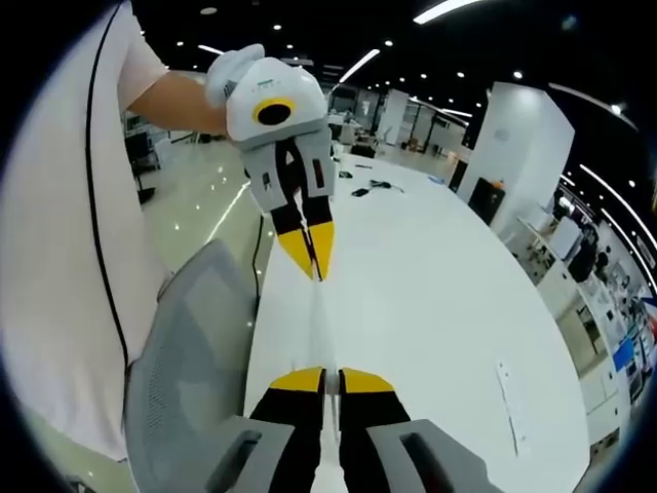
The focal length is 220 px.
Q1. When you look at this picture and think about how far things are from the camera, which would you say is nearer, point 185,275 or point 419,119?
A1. point 185,275

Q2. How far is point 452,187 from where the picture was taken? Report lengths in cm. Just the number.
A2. 307.2

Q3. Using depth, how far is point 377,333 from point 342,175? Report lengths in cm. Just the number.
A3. 92.2

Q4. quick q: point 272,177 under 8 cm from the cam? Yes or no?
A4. no

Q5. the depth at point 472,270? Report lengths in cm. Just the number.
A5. 68.0

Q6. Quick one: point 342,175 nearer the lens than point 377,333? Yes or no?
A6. no

